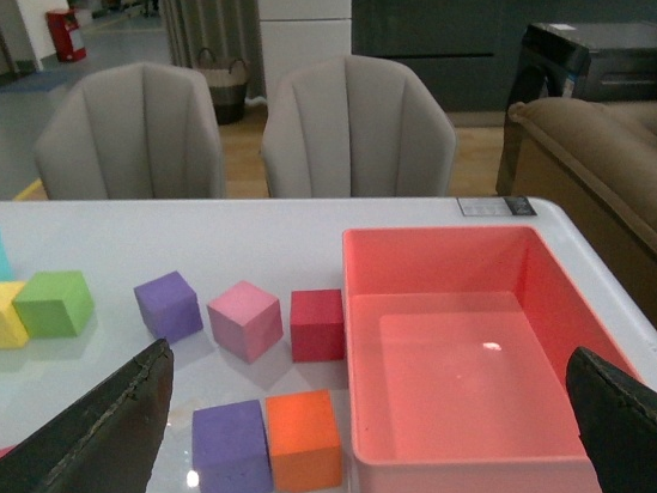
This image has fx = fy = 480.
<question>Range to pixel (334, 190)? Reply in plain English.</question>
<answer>Pixel (334, 190) appears at a camera distance of 120.2 cm.</answer>
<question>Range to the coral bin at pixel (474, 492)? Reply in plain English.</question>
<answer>The camera is separated from the coral bin at pixel (474, 492) by 36.3 cm.</answer>
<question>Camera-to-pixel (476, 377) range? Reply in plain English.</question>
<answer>The estimated depth of pixel (476, 377) from the camera is 53.2 cm.</answer>
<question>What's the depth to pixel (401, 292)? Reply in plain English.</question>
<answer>Along the camera's viewing axis, pixel (401, 292) is 65.7 cm out.</answer>
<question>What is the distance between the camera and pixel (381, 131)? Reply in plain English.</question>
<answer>The camera is separated from pixel (381, 131) by 113.6 cm.</answer>
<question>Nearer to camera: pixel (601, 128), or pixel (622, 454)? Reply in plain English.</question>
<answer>Of pixel (601, 128) and pixel (622, 454), the lower depth value goes to pixel (622, 454).</answer>
